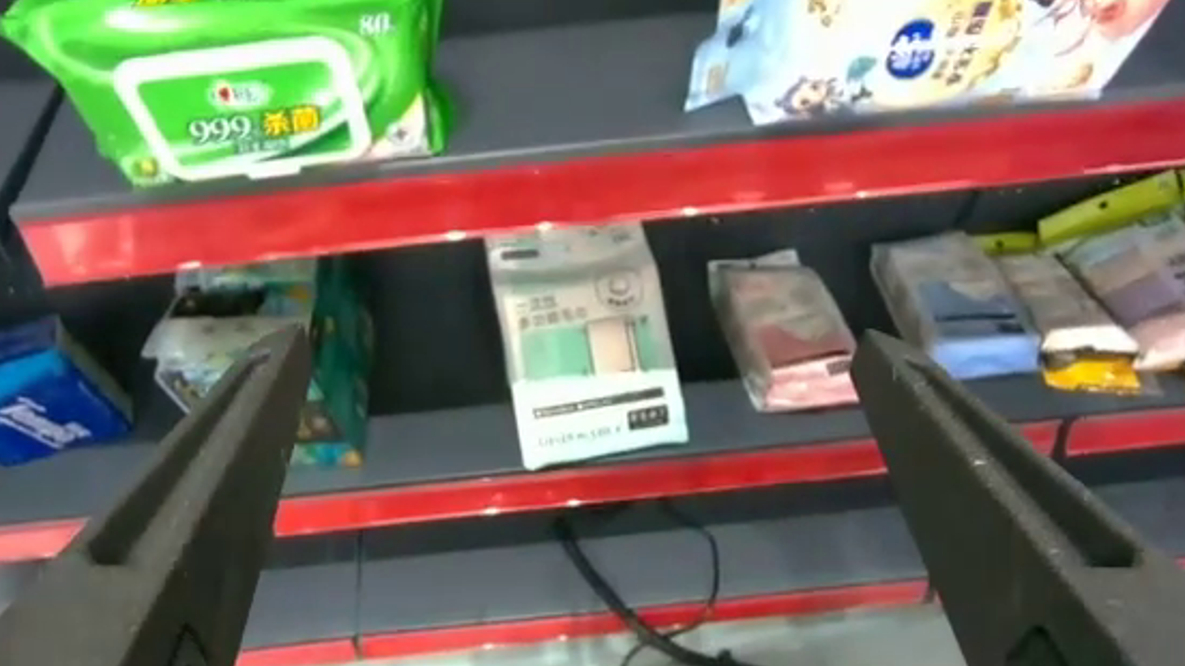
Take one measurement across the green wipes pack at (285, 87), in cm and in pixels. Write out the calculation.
Physical size ≈ 17.7 cm
Edges: (61, 87), (432, 87)
Apparent size = 432 - 61 = 371 px
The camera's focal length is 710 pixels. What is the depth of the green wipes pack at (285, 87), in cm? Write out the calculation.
Depth = focal length · physical size / apparent size = 710 · 17.7 / 371 = 33.9 cm
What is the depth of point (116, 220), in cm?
40.3
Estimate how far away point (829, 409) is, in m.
0.763
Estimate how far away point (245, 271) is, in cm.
65.3
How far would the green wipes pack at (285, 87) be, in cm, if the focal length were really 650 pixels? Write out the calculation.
Depth = focal length · physical size / apparent size = 650 · 17.7 / 371 = 31.0 cm
